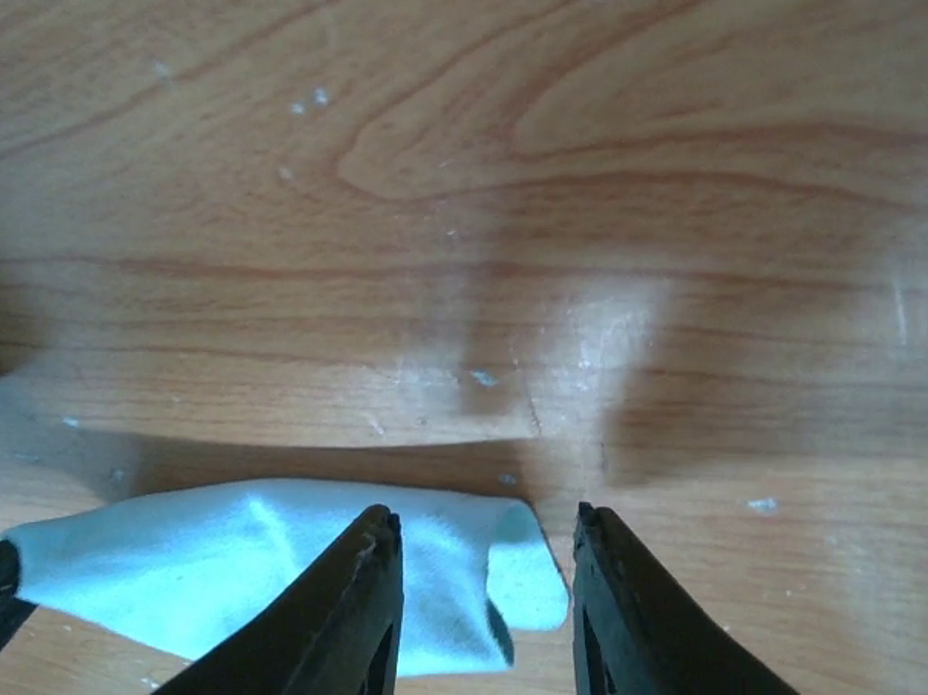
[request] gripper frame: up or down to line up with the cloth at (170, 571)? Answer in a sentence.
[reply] The gripper should go down.
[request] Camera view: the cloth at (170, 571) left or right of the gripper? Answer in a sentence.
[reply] The cloth lies to the gripper's left.
